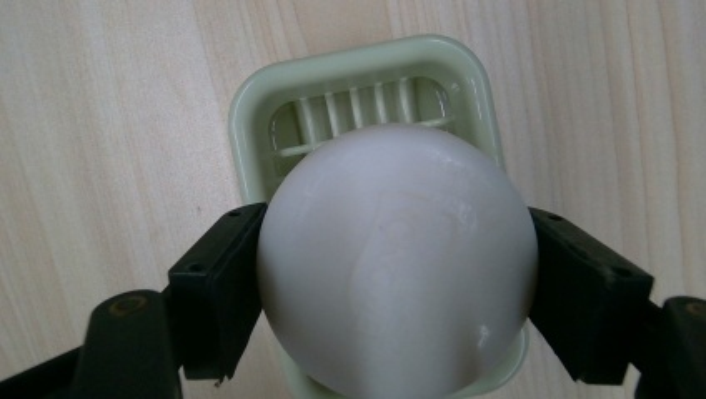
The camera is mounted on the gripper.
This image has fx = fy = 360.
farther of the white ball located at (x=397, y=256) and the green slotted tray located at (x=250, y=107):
green slotted tray
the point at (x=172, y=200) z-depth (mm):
146
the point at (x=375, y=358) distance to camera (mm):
73
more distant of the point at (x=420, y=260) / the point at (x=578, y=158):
point at (x=578, y=158)
